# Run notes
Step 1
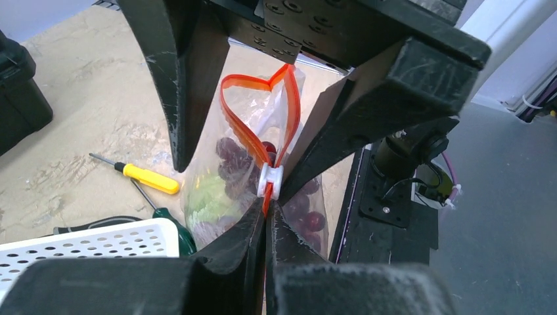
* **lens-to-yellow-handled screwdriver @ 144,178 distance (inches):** 15
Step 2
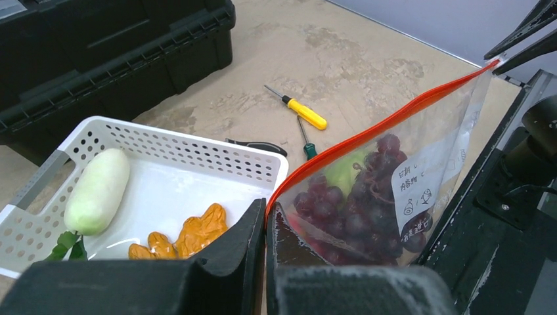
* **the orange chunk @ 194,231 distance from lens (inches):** 14
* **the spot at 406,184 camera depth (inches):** 9
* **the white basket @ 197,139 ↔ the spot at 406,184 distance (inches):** 11
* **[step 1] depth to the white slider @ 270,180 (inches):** 6
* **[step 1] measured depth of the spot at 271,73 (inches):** 23
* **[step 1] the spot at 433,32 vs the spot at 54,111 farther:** spot at 54,111
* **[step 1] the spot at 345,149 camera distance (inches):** 4
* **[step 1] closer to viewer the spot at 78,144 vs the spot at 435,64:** spot at 435,64
